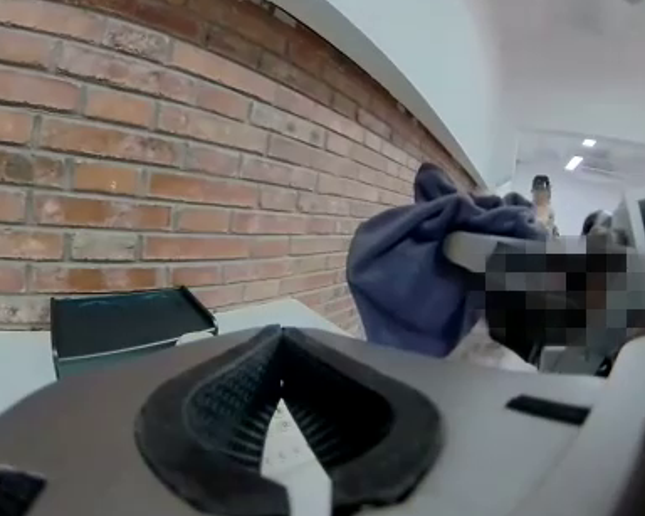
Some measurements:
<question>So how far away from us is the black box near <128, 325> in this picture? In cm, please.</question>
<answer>Along the camera's viewing axis, the black box near <128, 325> is 32.1 centimeters out.</answer>
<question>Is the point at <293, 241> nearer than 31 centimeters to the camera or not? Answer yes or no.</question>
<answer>No</answer>
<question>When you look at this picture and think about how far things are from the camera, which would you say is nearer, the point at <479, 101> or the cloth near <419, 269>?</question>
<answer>Between the point at <479, 101> and the cloth near <419, 269>, the lens is nearest to the cloth near <419, 269>.</answer>
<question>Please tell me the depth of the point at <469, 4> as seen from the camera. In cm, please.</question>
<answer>The point at <469, 4> lies at roughly 95.1 centimeters from the camera.</answer>
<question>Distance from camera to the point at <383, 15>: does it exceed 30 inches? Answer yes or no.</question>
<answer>No</answer>
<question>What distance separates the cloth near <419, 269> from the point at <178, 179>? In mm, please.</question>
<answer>The 3D distance between the cloth near <419, 269> and the point at <178, 179> comes to 406 millimeters.</answer>
